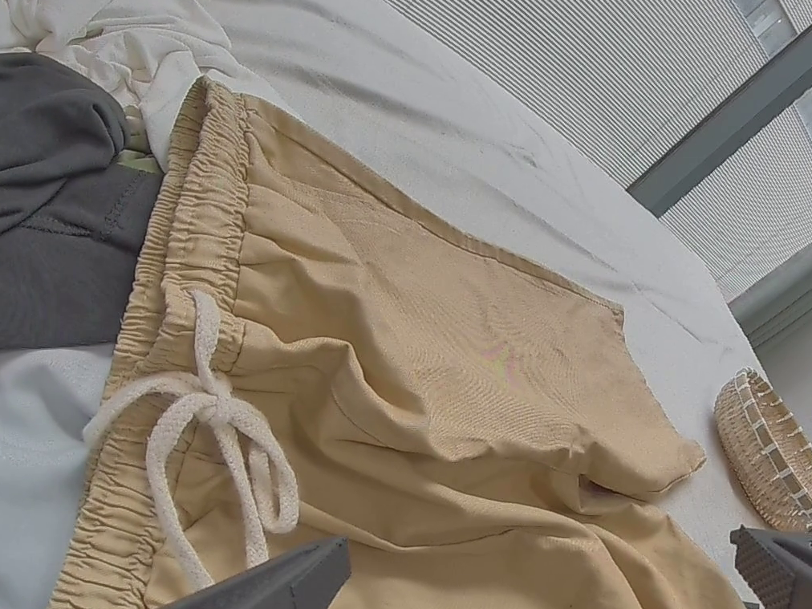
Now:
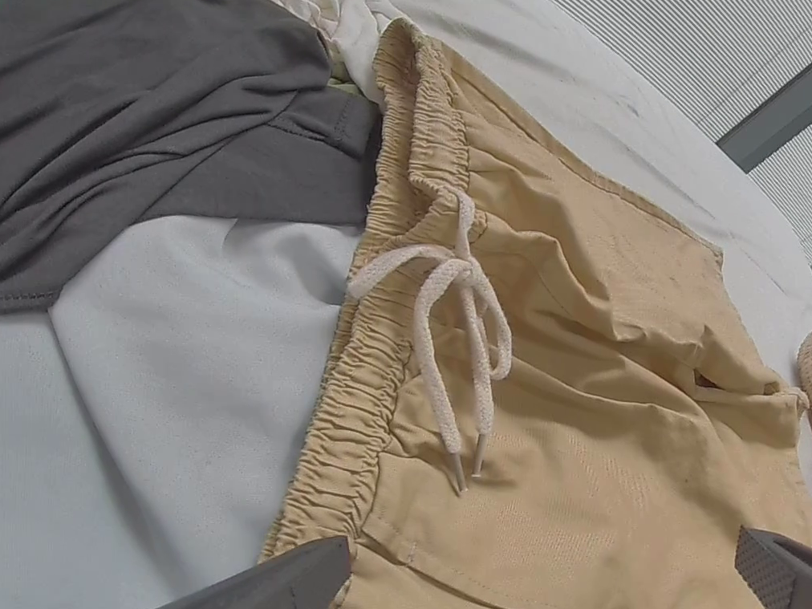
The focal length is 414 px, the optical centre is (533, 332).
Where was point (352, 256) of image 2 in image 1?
[103, 385]
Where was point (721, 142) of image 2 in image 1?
[633, 187]
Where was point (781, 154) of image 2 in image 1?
[694, 195]
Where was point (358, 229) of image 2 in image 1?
[112, 349]
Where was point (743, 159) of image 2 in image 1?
[655, 203]
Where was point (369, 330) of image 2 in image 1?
[112, 483]
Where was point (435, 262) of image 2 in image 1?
[171, 398]
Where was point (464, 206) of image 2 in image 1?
[202, 323]
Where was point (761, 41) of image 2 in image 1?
[668, 86]
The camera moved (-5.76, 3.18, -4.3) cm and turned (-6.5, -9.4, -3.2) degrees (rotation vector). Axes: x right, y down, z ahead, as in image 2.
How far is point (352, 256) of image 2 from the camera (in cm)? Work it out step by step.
In image 1: (103, 385)
Lens distortion: too large to triangulate
Depth: about 17.5 cm
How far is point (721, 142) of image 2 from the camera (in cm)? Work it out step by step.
In image 1: (633, 187)
Lens distortion: too large to triangulate
Depth: about 136.0 cm
